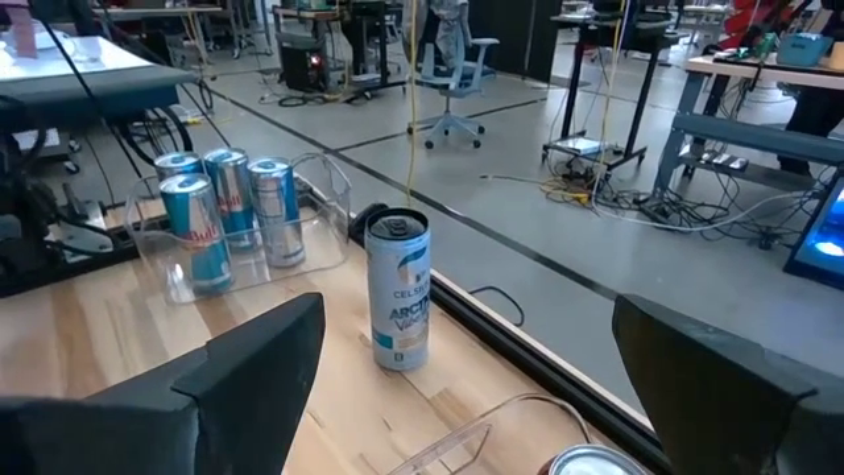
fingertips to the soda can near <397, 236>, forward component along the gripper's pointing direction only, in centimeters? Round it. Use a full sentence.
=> Along the gripper's pointing direction, the soda can near <397, 236> lies ahead of the fingertips by 24 centimeters.
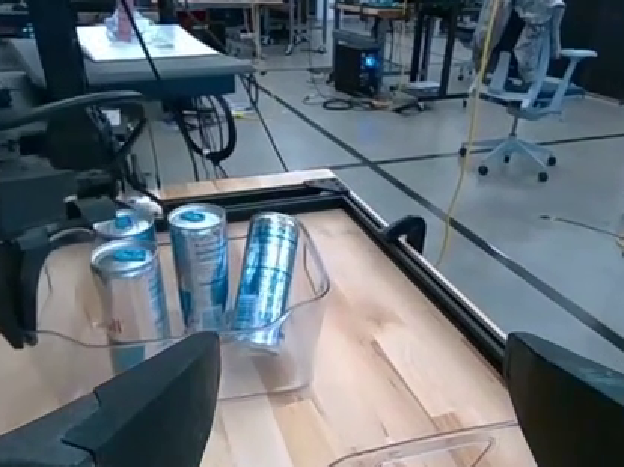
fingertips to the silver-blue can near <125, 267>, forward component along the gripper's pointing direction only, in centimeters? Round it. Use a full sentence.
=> Along the gripper's pointing direction, the silver-blue can near <125, 267> lies ahead of the fingertips by 25 centimeters.
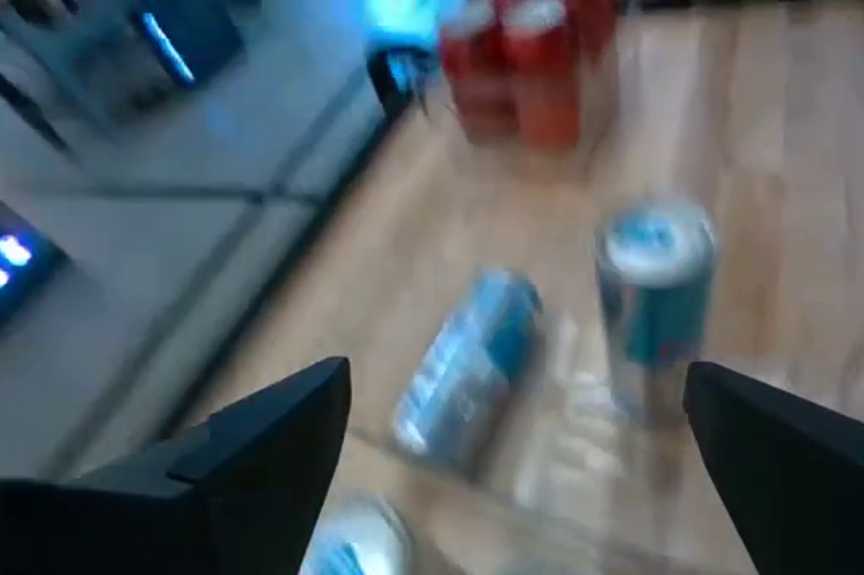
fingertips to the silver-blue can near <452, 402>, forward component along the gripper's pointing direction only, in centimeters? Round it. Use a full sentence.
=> Along the gripper's pointing direction, the silver-blue can near <452, 402> lies ahead of the fingertips by 17 centimeters.
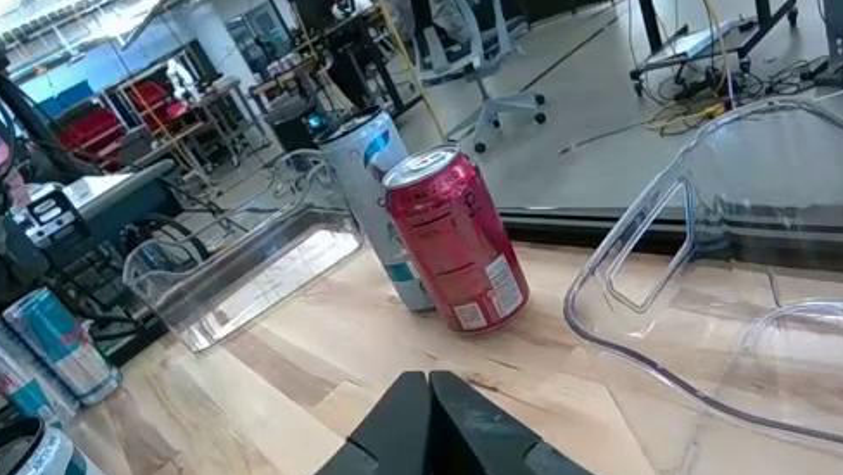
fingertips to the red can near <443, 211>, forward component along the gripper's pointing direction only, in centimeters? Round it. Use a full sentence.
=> Along the gripper's pointing direction, the red can near <443, 211> lies ahead of the fingertips by 25 centimeters.
